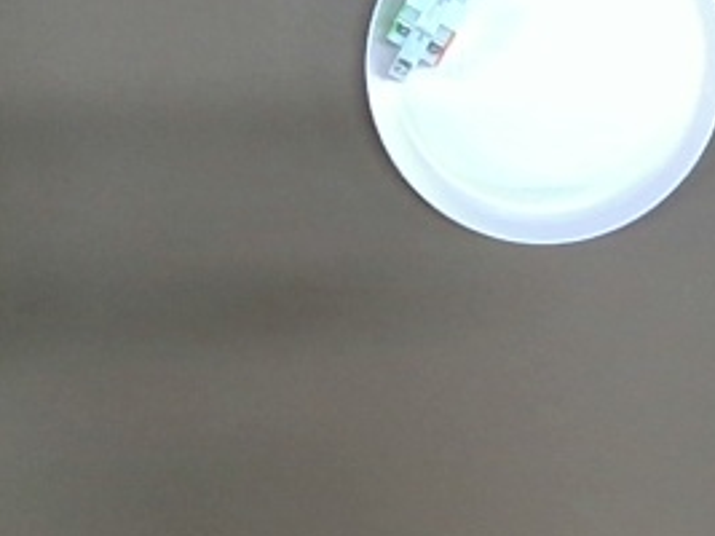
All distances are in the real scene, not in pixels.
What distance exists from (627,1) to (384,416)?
0.26m

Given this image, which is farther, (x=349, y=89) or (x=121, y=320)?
(x=121, y=320)

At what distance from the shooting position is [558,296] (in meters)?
0.57

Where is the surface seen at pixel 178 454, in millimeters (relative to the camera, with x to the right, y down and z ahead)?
(-102, 107, 613)

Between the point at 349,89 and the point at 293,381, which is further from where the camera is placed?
the point at 293,381

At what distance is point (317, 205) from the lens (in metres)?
0.57

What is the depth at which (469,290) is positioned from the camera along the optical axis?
1.874 ft

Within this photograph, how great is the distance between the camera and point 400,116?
54.2 centimetres

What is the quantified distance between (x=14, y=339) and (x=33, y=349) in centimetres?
1.2

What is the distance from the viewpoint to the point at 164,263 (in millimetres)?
586

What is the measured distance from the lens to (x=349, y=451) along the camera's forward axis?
602 millimetres

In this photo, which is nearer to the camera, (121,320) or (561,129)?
(561,129)

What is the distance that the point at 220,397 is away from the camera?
60.2 centimetres

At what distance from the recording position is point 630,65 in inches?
20.80

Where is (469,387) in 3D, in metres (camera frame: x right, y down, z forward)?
(0.064, 0.067, 0.585)

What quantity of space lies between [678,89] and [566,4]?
0.07 metres

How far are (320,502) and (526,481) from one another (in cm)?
12.0

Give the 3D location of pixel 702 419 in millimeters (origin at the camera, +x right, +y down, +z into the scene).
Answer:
(194, 85, 575)

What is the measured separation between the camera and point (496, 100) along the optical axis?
1.777 feet

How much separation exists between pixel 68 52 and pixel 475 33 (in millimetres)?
219

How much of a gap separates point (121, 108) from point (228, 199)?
0.07 meters
